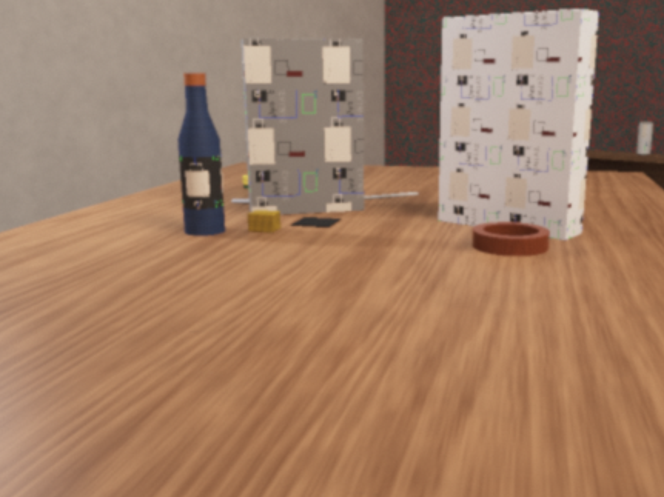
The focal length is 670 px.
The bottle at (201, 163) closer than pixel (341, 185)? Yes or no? yes
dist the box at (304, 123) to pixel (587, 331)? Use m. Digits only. 0.652
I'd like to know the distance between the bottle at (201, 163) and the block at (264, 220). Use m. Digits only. 0.122
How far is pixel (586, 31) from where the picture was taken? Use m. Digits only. 0.876
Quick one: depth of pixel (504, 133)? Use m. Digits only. 0.965
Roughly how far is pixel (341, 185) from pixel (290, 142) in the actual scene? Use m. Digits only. 0.113
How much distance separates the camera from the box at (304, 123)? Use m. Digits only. 1.115
